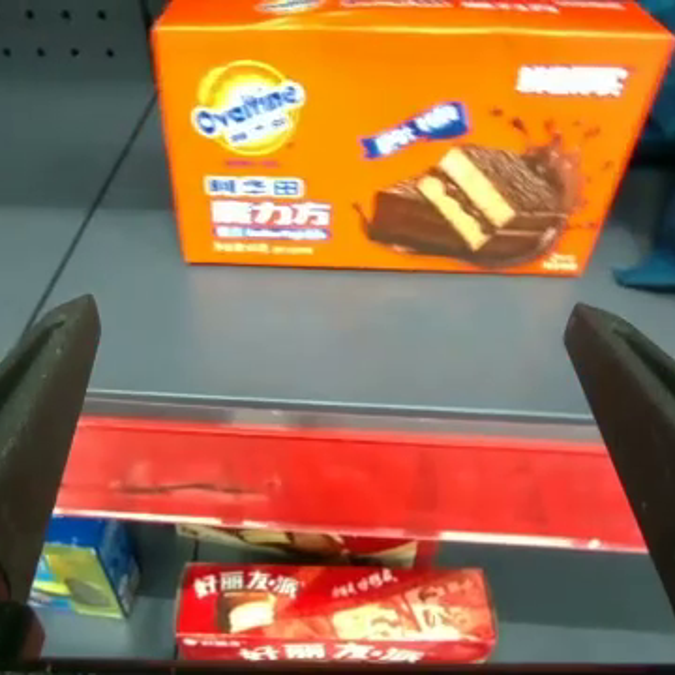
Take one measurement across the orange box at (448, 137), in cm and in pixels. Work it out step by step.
Real size ≈ 17.8 cm
Edges: (165, 137), (636, 137)
Size in pixels = 636 − 165 = 471 px
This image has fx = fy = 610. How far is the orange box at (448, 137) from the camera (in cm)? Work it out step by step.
Distance from the camera = focal length × real size / size in pixels = 610 × 17.8 / 471 = 23.1 cm
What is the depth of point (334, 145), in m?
0.237
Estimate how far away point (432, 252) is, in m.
0.268
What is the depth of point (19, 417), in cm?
9.0
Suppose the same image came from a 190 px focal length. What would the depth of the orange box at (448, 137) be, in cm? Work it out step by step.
Distance from the camera = focal length × real size / size in pixels = 190 × 17.8 / 471 = 7.2 cm
